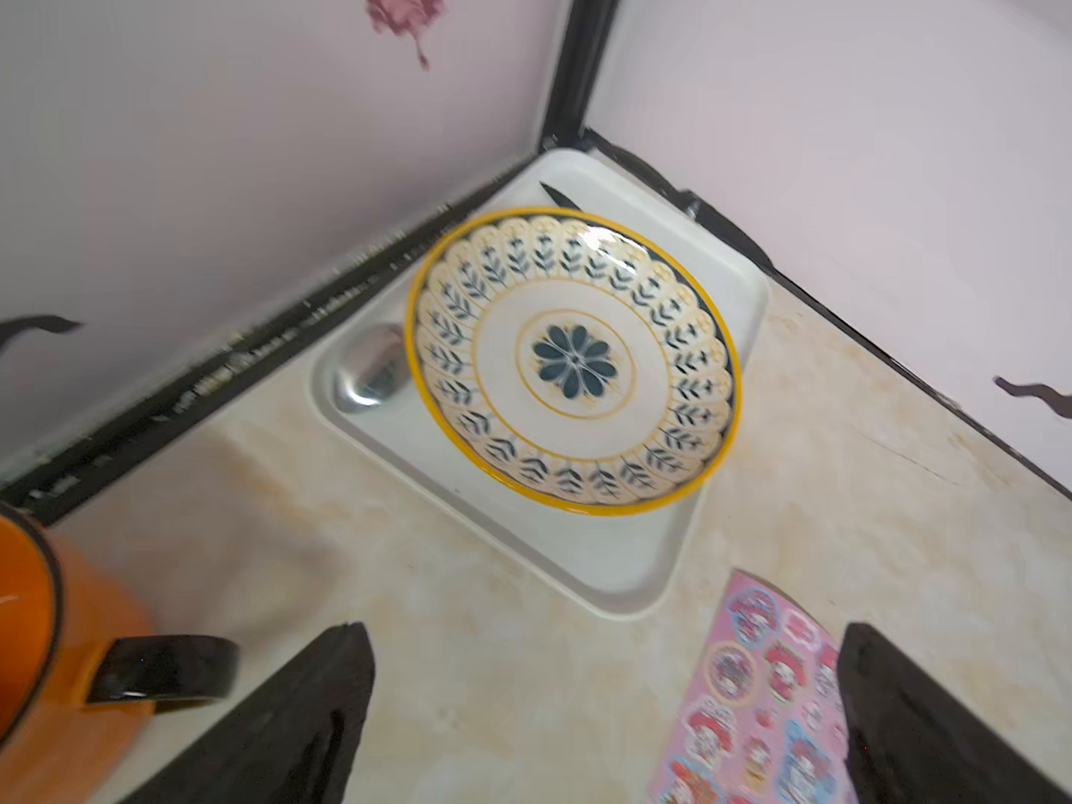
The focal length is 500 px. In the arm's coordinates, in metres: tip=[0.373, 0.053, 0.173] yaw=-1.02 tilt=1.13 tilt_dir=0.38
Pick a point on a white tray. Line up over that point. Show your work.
White tray: pixel (609, 560)
Going straight down, the gripper lands at: (470, 715)
Gap right in the picture: about 0.061 m
Gap up in the picture: about 0.065 m
Picture right, in the arm's axes = (cos(yaw), sin(yaw)) = (cos(-1.02), sin(-1.02)) = (0.523, -0.852)
Picture up, in the arm's axes = (-sin(yaw), cos(yaw)) = (0.852, 0.523)
Move = gap right * picture right + gap up * picture up = 0.061 * (0.523, -0.852) + 0.065 * (0.852, 0.523) = (0.087, -0.018) m
Goal = tip + move = (0.373, 0.053) + (0.087, -0.018) = (0.460, 0.035) m
Distance to move = sqrt(0.087^2 + (-0.018)^2) = 0.089 m
Lined up already (within 0.02 m)? 0.089 >= 0.02, so no
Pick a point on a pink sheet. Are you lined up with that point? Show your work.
Pink sheet: pixel (749, 778)
Going straight down, the gripper lands at: (470, 715)
Gap right in the picture: about 0.127 m
Gap up in the picture: about -0.021 m
Picture right, in the arm's axes = (cos(yaw), sin(yaw)) = (cos(-1.02), sin(-1.02)) = (0.523, -0.852)
Picture up, in the arm's axes = (-sin(yaw), cos(yaw)) = (0.852, 0.523)
Move = gap right * picture right + gap up * picture up = 0.127 * (0.523, -0.852) + (-0.021) * (0.852, 0.523) = (0.049, -0.119) m
Goal = tip + move = (0.373, 0.053) + (0.049, -0.119) = (0.422, -0.066) m
Distance to move = sqrt(0.049^2 + (-0.119)^2) = 0.129 m
Lined up (within 0.02 m)? 0.129 >= 0.02, so no
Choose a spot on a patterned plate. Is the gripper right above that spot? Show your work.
Patterned plate: pixel (569, 344)
Going straight down, the gripper lands at: (470, 715)
Gap right in the picture: about 0.034 m
Gap up in the picture: about 0.186 m
Picture right, in the arm's axes = (cos(yaw), sin(yaw)) = (cos(-1.02), sin(-1.02)) = (0.523, -0.852)
Picture up, in the arm's axes = (-sin(yaw), cos(yaw)) = (0.852, 0.523)
Move = gap right * picture right + gap up * picture up = 0.034 * (0.523, -0.852) + 0.186 * (0.852, 0.523) = (0.176, 0.068) m
Goal = tip + move = (0.373, 0.053) + (0.176, 0.068) = (0.549, 0.121) m
Distance to move = sqrt(0.176^2 + 0.068^2) = 0.189 m
Lined up (within 0.02 m)? 0.189 >= 0.02, so no
